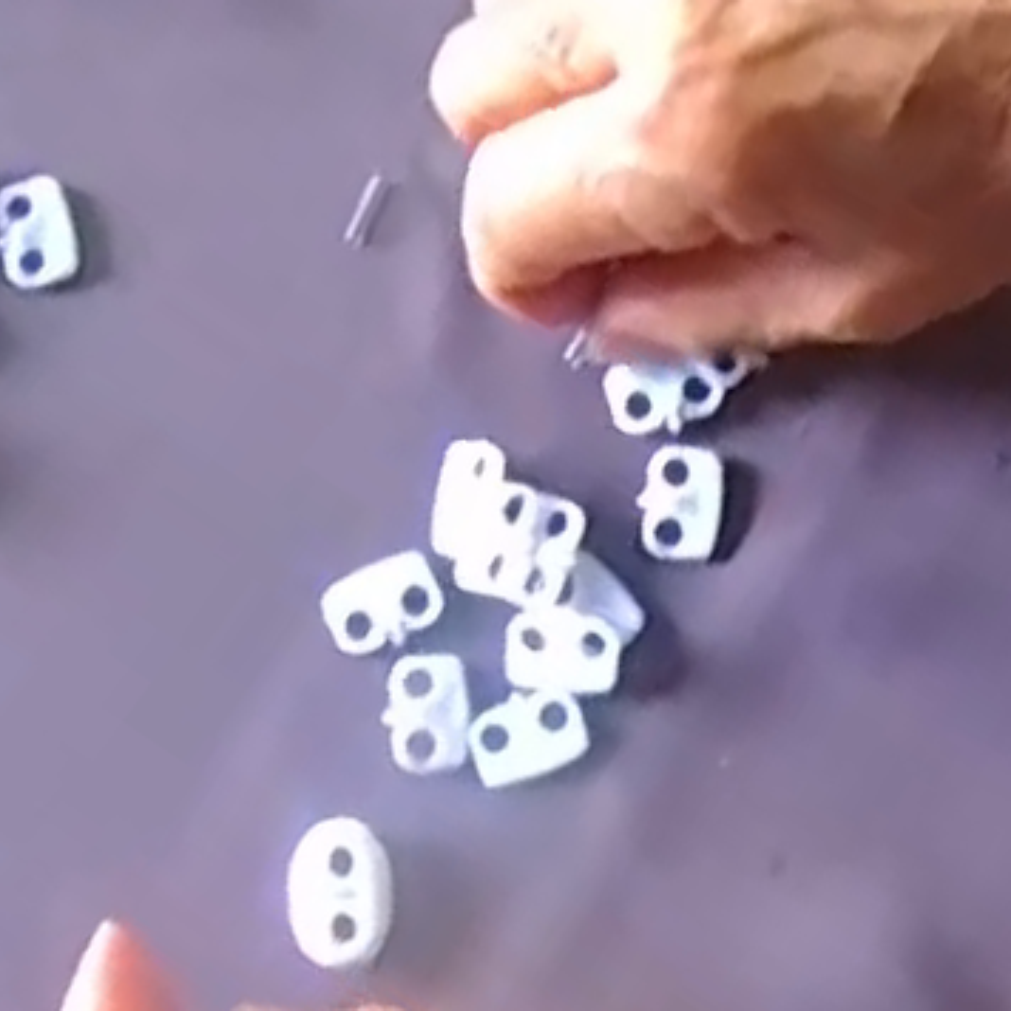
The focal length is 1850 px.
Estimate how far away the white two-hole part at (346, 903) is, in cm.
29.5
